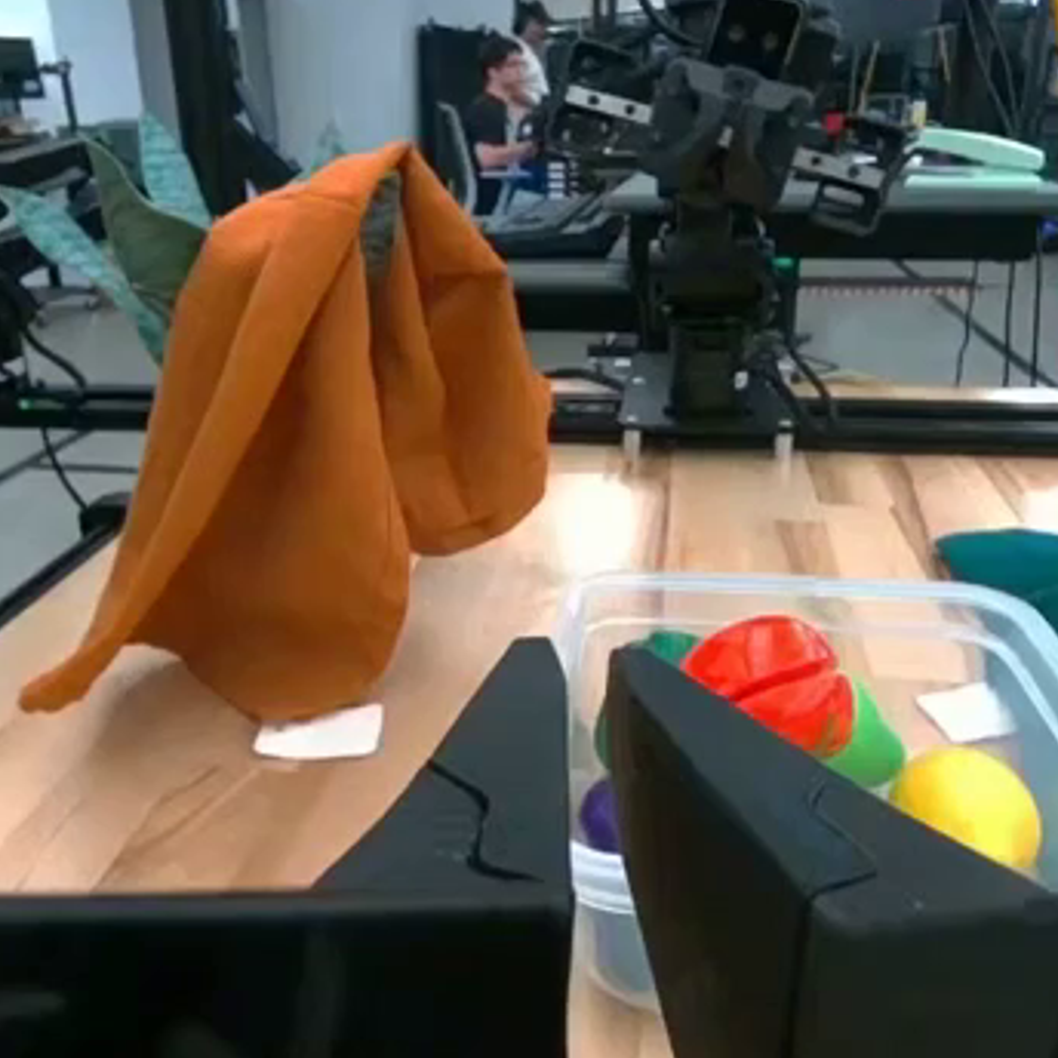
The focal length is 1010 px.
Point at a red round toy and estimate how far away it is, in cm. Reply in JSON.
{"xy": [767, 662], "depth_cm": 30.6}
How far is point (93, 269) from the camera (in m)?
0.435
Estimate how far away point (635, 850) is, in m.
0.092
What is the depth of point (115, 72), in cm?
454.1
